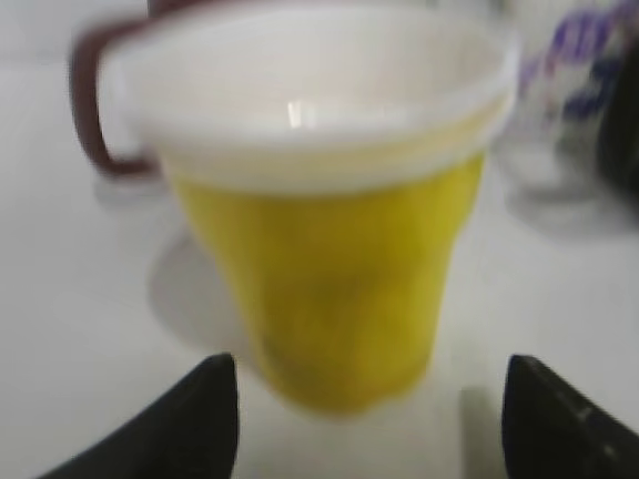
> For the yellow cup @ 333,277, what's the left/right correction for the gripper?
0.7 centimetres left, roughly.
> In the wrist camera, up or down from the end effector centerline, how far is the yellow cup @ 333,277?
Around 3.6 centimetres up, I think.
